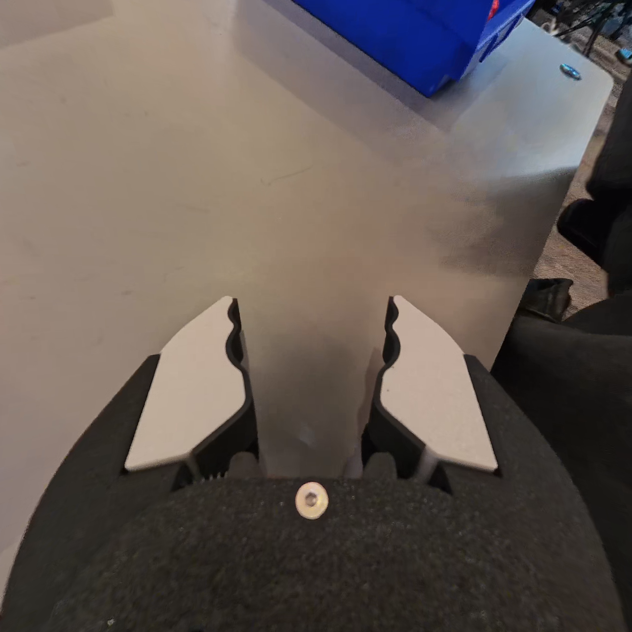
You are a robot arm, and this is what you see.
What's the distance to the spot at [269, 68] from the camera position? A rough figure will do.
10 inches
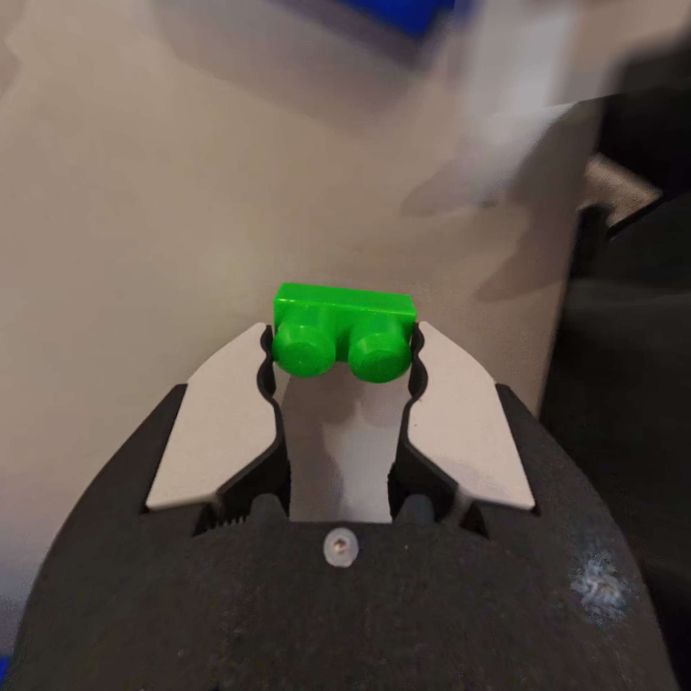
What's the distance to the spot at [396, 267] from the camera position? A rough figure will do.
8 inches
